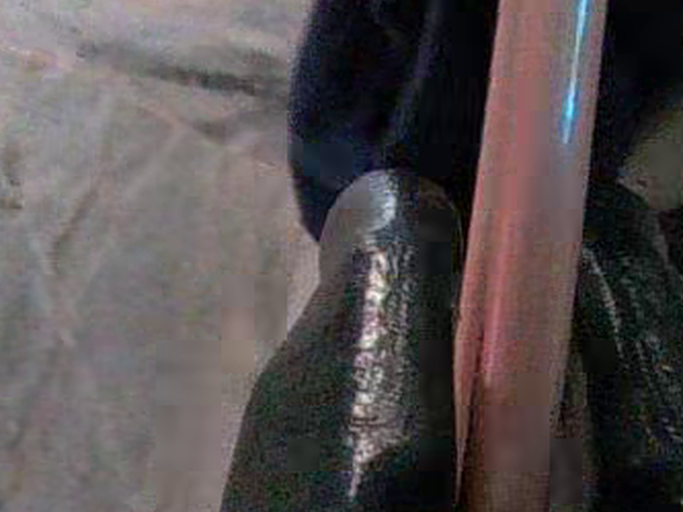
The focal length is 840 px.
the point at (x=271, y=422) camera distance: 2.5 inches
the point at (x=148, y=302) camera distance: 30.8 inches
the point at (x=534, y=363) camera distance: 2.4 inches
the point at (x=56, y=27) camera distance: 34.7 inches
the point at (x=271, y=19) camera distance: 34.7 inches
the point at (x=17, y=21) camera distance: 34.8 inches
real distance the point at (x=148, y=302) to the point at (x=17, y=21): 13.6 inches
